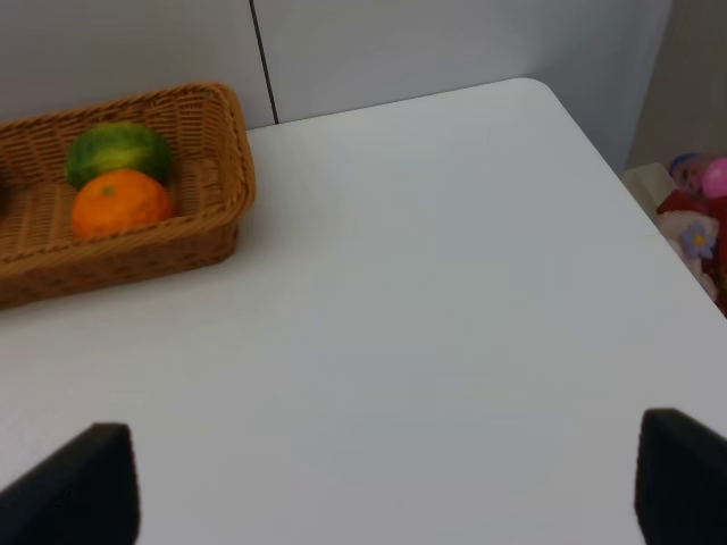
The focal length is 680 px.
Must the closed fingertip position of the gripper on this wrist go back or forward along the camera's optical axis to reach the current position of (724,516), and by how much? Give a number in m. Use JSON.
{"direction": "back", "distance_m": 0.027}

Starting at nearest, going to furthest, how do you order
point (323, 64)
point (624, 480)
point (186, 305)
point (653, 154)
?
point (624, 480) < point (186, 305) < point (323, 64) < point (653, 154)

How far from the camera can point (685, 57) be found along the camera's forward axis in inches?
27.87

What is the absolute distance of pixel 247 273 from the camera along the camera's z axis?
0.53 meters

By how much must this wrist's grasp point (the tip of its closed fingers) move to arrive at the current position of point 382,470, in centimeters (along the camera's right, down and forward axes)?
(0.7, 8.2, 28.2)

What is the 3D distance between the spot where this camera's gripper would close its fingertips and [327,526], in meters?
0.28

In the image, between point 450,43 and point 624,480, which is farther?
point 450,43

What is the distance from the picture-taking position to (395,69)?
0.66 m

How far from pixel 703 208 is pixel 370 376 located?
0.41 m

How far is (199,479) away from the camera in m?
0.41

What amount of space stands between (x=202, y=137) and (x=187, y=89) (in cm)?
4.3

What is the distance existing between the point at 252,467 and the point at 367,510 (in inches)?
2.96

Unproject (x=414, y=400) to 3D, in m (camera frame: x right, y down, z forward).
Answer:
(0.033, 0.078, 0.435)

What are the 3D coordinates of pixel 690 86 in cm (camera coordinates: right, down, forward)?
(34.0, -19.8, 71.7)

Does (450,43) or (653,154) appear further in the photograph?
(653,154)

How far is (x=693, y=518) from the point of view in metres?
0.10

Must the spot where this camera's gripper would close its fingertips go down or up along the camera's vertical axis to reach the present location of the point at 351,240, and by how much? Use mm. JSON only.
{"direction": "up", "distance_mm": 61}

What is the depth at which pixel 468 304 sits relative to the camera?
1.596ft

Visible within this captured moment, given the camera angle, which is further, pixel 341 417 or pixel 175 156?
pixel 175 156

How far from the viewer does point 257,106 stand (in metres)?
0.66

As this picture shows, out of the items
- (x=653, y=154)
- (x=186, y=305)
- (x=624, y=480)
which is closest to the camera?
(x=624, y=480)

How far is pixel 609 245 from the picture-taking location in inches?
20.27

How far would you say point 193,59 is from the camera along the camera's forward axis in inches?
23.97

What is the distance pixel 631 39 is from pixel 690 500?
685 mm

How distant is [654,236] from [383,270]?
205 mm

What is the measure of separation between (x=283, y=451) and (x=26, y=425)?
17.4 cm

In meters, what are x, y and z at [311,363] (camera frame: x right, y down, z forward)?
(-0.034, 0.058, 0.463)
